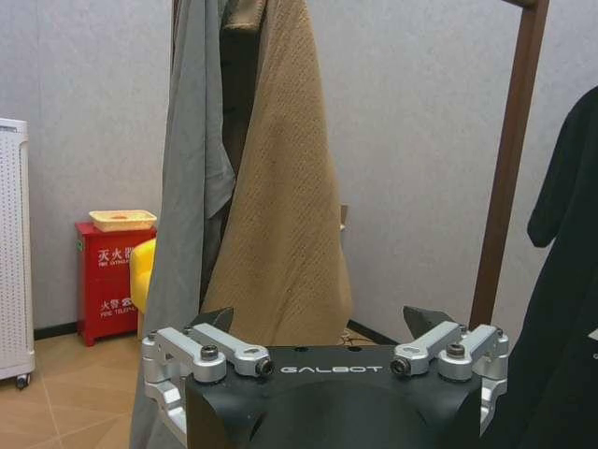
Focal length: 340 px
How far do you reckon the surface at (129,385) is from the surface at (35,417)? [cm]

Best guess: 28.6 cm.

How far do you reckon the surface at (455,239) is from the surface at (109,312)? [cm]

Best guess: 154.3 cm.

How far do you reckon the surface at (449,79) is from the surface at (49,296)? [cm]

Best guess: 195.7 cm.

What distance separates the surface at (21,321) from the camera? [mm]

That's 1137 mm.

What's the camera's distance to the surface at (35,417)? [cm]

The depth is 109.0 cm.

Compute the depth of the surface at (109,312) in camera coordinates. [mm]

Roughly 1444 mm from the viewpoint.

